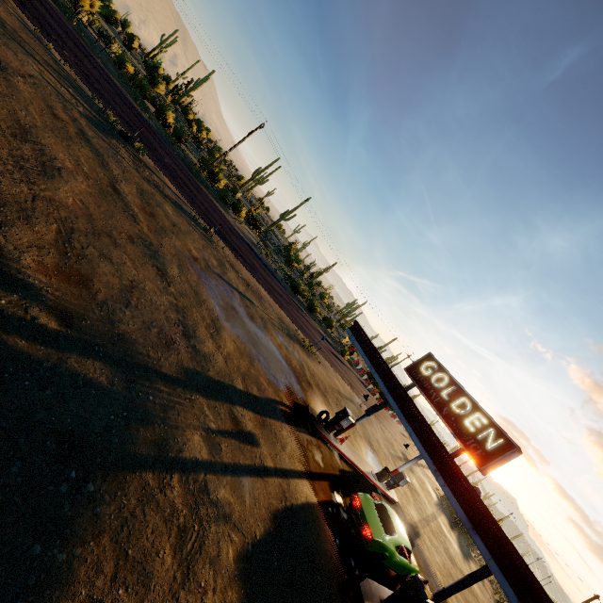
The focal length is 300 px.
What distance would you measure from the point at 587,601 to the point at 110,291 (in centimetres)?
4655

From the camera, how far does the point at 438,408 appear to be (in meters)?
12.7

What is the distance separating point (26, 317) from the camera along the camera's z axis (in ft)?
18.1

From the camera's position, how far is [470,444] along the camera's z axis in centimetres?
1116

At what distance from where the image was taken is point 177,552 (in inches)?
209

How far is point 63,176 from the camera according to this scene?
9289 millimetres

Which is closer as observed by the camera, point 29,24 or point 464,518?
point 464,518

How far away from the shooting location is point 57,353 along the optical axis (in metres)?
5.62

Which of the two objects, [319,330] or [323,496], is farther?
[319,330]

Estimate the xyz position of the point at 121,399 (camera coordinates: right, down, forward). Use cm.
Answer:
(-369, 199, 616)

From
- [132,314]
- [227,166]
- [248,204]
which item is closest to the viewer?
[132,314]

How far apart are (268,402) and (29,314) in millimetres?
8507

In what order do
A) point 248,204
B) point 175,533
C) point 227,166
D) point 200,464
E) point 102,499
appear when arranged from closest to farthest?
1. point 102,499
2. point 175,533
3. point 200,464
4. point 248,204
5. point 227,166

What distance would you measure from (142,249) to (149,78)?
133 feet

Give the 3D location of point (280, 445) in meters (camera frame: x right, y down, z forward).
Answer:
(-0.76, 5.16, 10.84)

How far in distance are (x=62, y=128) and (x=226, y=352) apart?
10.3 m

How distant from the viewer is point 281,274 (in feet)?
121

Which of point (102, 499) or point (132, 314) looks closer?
point (102, 499)

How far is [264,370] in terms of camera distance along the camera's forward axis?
13.9 metres

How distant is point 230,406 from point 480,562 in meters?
43.3

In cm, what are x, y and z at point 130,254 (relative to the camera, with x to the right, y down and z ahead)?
(-563, -153, 992)

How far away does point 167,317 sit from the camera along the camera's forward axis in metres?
9.50

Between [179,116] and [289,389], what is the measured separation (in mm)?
48122
